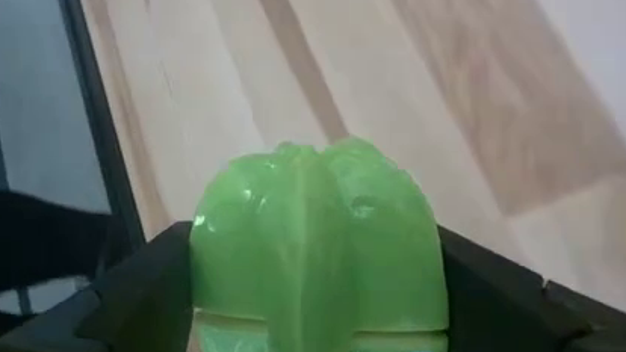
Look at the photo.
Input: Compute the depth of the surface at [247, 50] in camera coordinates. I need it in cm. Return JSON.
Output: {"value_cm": 26.0}
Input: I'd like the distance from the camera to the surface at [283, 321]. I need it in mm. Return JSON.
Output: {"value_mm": 82}
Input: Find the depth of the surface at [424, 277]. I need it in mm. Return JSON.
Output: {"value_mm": 85}
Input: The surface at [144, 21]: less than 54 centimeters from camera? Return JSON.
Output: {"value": true}
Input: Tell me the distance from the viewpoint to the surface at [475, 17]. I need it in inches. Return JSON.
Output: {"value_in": 8.2}
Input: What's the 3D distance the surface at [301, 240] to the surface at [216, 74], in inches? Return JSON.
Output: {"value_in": 8.2}
